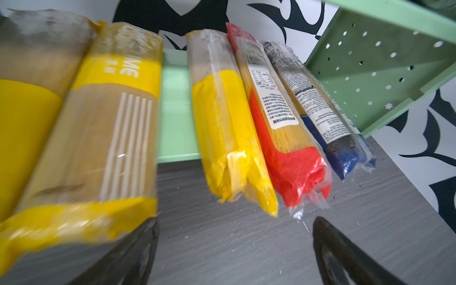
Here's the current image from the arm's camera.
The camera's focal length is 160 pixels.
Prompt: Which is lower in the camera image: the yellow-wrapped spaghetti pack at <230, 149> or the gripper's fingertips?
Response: The gripper's fingertips.

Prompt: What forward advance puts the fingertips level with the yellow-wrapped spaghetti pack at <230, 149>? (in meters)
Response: Roughly 0.054 meters.

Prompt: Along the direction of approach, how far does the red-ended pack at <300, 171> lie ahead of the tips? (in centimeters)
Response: Roughly 5.6 centimeters.

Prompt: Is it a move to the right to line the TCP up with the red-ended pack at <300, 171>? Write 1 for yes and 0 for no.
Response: 1

